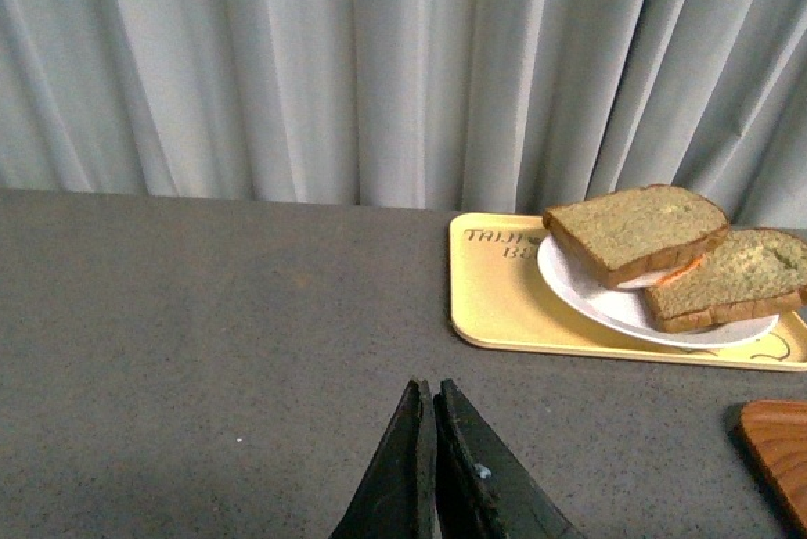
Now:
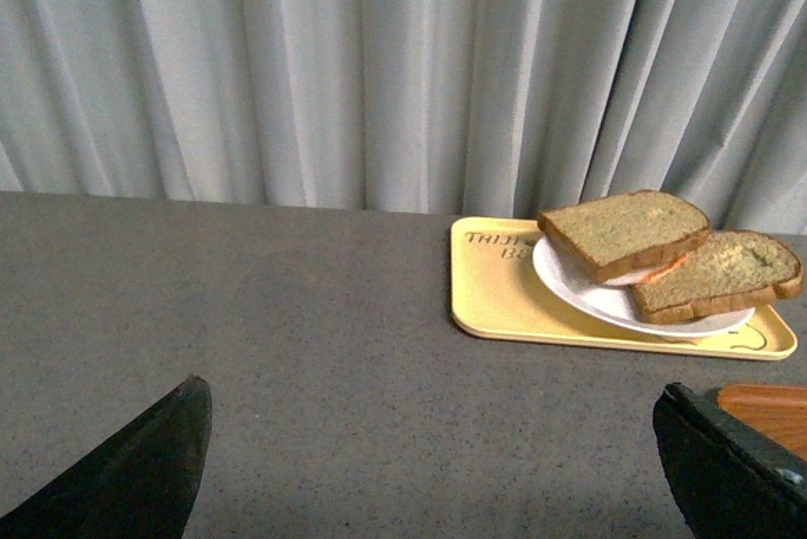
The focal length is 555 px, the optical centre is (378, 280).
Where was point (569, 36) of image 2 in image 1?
[576, 20]
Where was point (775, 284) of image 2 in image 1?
[802, 289]
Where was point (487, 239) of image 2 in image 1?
[489, 236]
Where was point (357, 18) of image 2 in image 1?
[348, 1]
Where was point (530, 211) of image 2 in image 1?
[534, 206]
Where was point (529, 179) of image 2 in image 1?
[532, 173]
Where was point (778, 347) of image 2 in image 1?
[803, 357]
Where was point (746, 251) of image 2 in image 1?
[768, 251]
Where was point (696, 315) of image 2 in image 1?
[715, 322]
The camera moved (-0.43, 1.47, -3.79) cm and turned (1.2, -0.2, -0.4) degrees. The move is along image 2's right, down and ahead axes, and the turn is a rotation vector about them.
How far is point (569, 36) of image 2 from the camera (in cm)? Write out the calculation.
Same point in image 1: (576, 20)
Lens distortion: small
Without the rotation = (576, 20) rotated by (-1.2, 0.2, 0.4) degrees = (578, 35)
Shift in x = 578 - 569 = 9 px, too small to triangulate
Depth by eye ≈ 60.6 cm
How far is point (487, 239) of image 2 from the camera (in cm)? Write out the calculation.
Same point in image 1: (489, 236)
Lens distortion: small
Without the rotation = (489, 236) rotated by (-1.2, 0.2, 0.4) degrees = (491, 248)
Shift in y = 248 - 239 = 9 px, too small to triangulate
Depth by eye ≈ 66.6 cm
